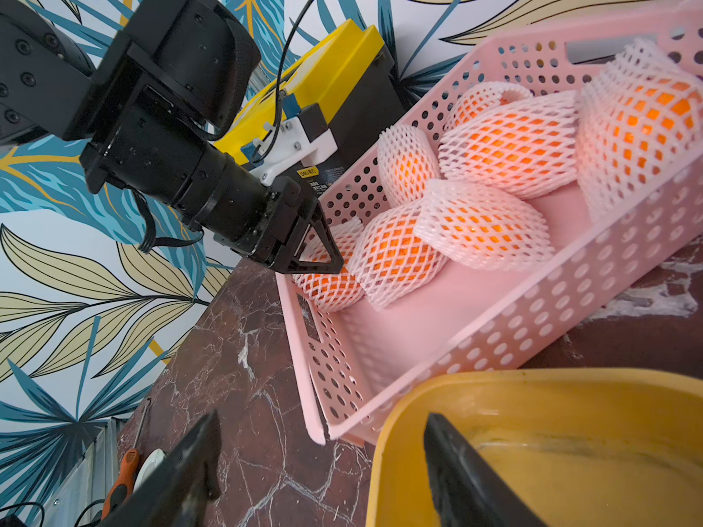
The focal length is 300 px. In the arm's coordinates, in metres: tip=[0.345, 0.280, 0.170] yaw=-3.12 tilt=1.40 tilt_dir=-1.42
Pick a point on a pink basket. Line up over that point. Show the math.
Pink basket: pixel (462, 339)
Where the gripper would land: below the image
Offset right in the image ≈ 0.042 m
Offset up in the image ≈ 0.058 m
Image right, in the arm's axes = (cos(yaw), sin(yaw)) = (cos(-3.12), sin(-3.12)) = (-1.000, -0.022)
Image up, in the arm's axes = (-sin(yaw), cos(yaw)) = (0.022, -1.000)
Move = offset right × image right + offset up × image up = 0.042 × (-1.000, -0.022) + 0.058 × (0.022, -1.000) = (-0.041, -0.059) m
Target = tip + move = (0.345, 0.280) + (-0.041, -0.059) = (0.304, 0.221) m
Length of the move = √((-0.041)² + (-0.059)²) = 0.072 m
Lined up already (within 0.02 m)? 0.072 ≥ 0.02, so no
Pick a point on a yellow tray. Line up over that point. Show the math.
Yellow tray: pixel (612, 447)
Where the gripper would land: below the image
Offset right in the image ≈ 0.081 m
Offset up in the image ≈ 0.021 m
Image right, in the arm's axes = (cos(yaw), sin(yaw)) = (cos(-3.12), sin(-3.12)) = (-1.000, -0.022)
Image up, in the arm's axes = (-sin(yaw), cos(yaw)) = (0.022, -1.000)
Move = offset right × image right + offset up × image up = 0.081 × (-1.000, -0.022) + 0.021 × (0.022, -1.000) = (-0.081, -0.023) m
Target = tip + move = (0.345, 0.280) + (-0.081, -0.023) = (0.264, 0.257) m
Length of the move = √((-0.081)² + (-0.023)²) = 0.084 m
Lined up already (within 0.02 m)? 0.084 ≥ 0.02, so no
